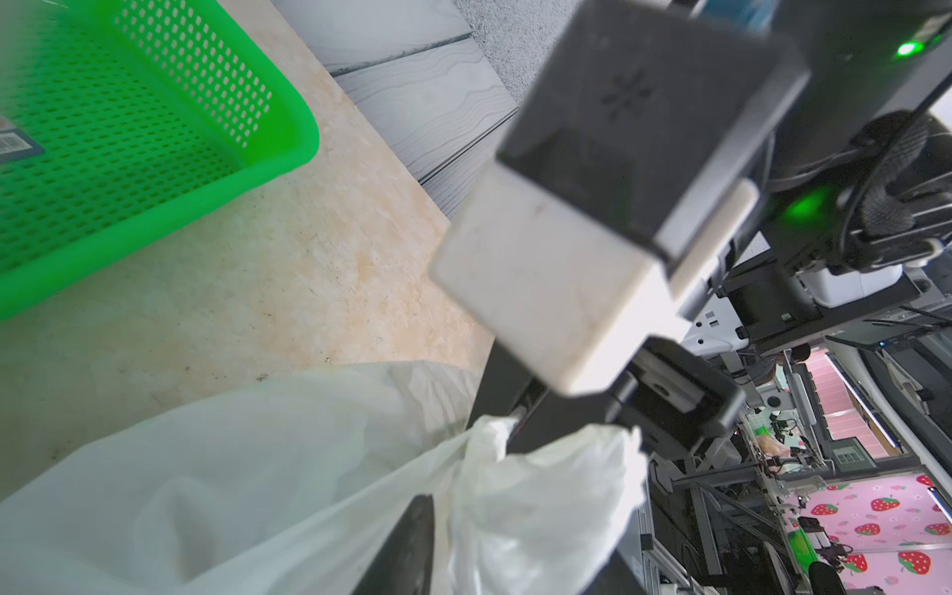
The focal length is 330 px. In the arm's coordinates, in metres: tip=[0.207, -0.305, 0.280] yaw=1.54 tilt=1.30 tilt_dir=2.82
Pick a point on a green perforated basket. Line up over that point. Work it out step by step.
Green perforated basket: at (154, 154)
Spot straight below the gripper: (220, 573)
Gap right in the picture ≈ -0.187 m
Gap up in the picture ≈ 0.280 m
Picture right, in the arm's axes = (cos(yaw), sin(yaw)) = (cos(1.54), sin(1.54)) = (0.031, 1.000)
Picture up, in the arm's axes = (-sin(yaw), cos(yaw)) = (-1.000, 0.031)
Move = gap right × picture right + gap up × picture up = -0.187 × (0.031, 1.000) + 0.280 × (-1.000, 0.031) = (-0.286, -0.178) m
New position = tip + move = (0.207, -0.305) + (-0.286, -0.178) = (-0.079, -0.483) m
Length of the move = √((-0.286)² + (-0.178)²) = 0.337 m
Lined up already (within 0.02 m)? 0.337 ≥ 0.02, so no
